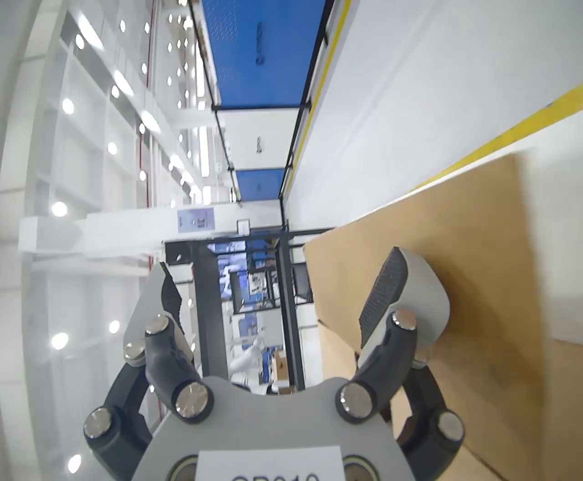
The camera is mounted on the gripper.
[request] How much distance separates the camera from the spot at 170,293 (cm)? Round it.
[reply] 10cm
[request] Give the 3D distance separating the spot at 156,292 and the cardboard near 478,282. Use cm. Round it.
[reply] 13cm
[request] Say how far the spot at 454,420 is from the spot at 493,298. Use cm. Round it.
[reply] 4cm
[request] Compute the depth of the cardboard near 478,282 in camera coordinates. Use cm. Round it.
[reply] 8cm
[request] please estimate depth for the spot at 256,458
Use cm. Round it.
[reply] 5cm
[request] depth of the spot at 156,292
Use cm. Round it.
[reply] 9cm
